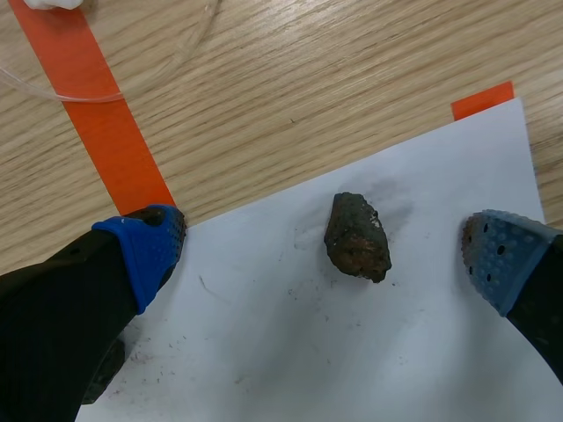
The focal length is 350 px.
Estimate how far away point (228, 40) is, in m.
0.110
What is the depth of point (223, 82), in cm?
11.2
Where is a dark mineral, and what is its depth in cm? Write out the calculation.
Location: (356, 237)
Edges: (344, 193), (365, 277)
Apparent size = √((365 − 344)² + (277 − 193)²) = 87 px
Physical size ≈ 2.8 cm
Distance from the camera = focal length × physical size ÷ apparent size = 350 × 2.8 ÷ 87 = 11.3 cm
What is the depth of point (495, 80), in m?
0.110
